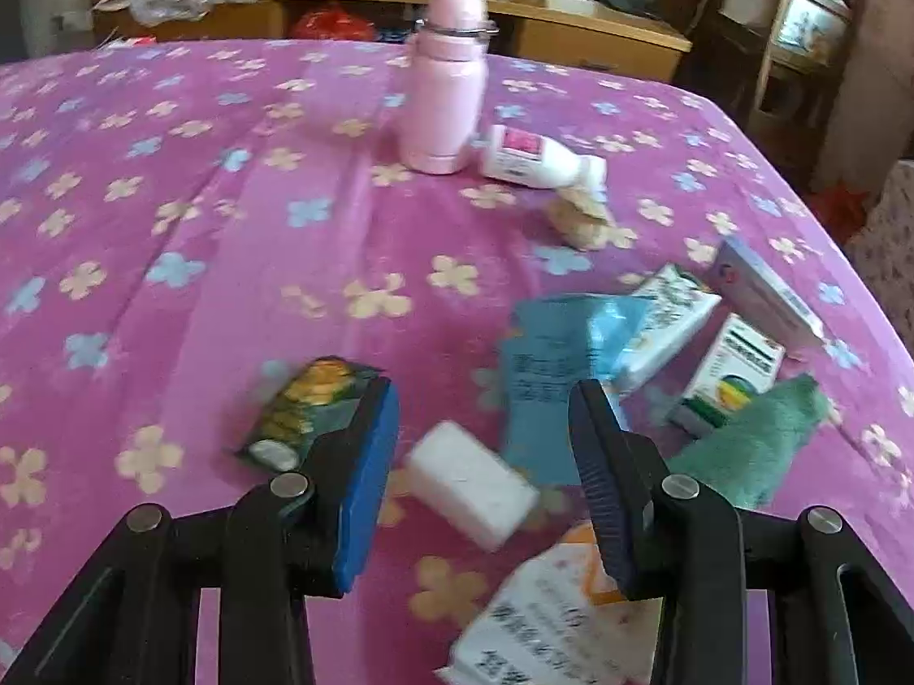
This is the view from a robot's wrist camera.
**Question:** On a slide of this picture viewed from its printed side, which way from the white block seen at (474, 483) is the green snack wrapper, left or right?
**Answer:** left

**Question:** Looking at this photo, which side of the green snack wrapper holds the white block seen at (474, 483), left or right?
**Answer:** right

